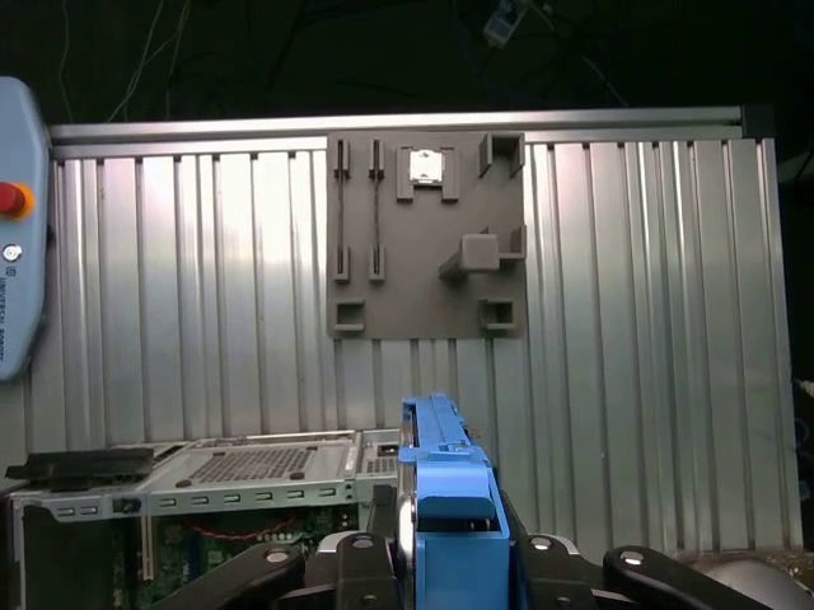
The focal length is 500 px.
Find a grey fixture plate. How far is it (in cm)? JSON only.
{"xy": [426, 234], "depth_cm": 52.8}
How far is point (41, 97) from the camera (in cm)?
135.2
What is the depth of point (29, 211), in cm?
48.3
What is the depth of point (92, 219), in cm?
51.9
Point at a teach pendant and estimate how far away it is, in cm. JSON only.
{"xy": [20, 229], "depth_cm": 48.1}
